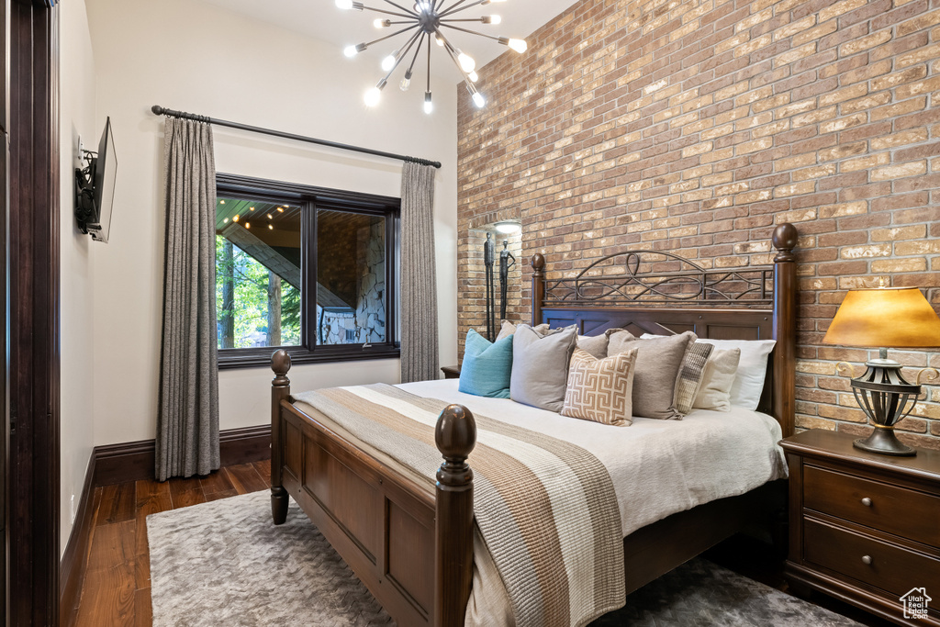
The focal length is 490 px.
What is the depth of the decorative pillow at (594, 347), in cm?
267.2
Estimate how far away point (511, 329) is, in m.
3.127
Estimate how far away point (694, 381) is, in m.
2.352
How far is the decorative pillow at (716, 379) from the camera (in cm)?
241.2
